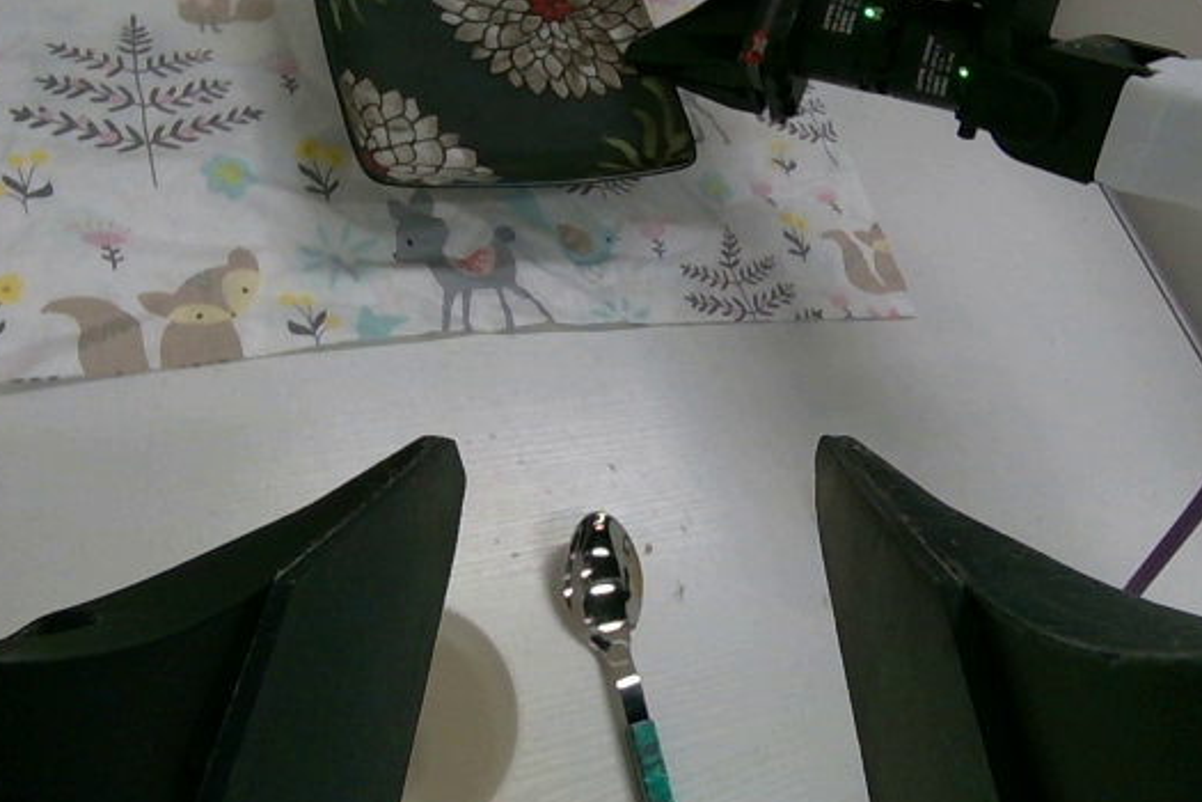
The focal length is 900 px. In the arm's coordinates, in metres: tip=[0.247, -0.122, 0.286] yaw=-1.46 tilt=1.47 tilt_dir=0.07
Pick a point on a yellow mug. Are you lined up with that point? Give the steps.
Yellow mug: pixel (465, 741)
Going straight down, the gripper lands at: (380, 736)
Offset right in the picture ~ 0.020 m
Offset up in the picture ~ -0.012 m
Picture right, in the arm's axes = (cos(yaw), sin(yaw)) = (cos(-1.46), sin(-1.46)) = (0.111, -0.994)
Picture up, in the arm's axes = (-sin(yaw), cos(yaw)) = (0.994, 0.111)
Move = offset right * picture right + offset up * picture up = 0.020 * (0.111, -0.994) + (-0.012) * (0.994, 0.111) = (-0.010, -0.021) m
New position = tip + move = (0.247, -0.122) + (-0.010, -0.021) = (0.237, -0.143) m
Length of the move = sqrt((-0.010)**2 + (-0.021)**2) = 0.023 m
Lined up (within 0.02 m)? 0.023 >= 0.02, so no
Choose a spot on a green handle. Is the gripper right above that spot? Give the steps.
Green handle: pixel (649, 759)
Going straight down, the gripper lands at: (380, 736)
Offset right in the picture ~ 0.116 m
Offset up in the picture ~ -0.003 m
Picture right, in the arm's axes = (cos(yaw), sin(yaw)) = (cos(-1.46), sin(-1.46)) = (0.111, -0.994)
Picture up, in the arm's axes = (-sin(yaw), cos(yaw)) = (0.994, 0.111)
Move = offset right * picture right + offset up * picture up = 0.116 * (0.111, -0.994) + (-0.003) * (0.994, 0.111) = (0.010, -0.116) m
New position = tip + move = (0.247, -0.122) + (0.010, -0.116) = (0.257, -0.238) m
Length of the move = sqrt(0.010**2 + (-0.116)**2) = 0.116 m
Lined up (within 0.02 m)? 0.116 >= 0.02, so no
